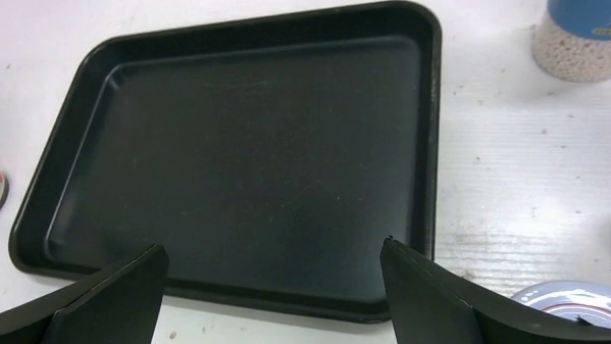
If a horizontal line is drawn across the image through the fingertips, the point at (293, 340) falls below it.
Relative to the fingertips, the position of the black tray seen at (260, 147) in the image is higher.
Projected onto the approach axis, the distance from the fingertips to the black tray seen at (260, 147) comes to 16 centimetres.
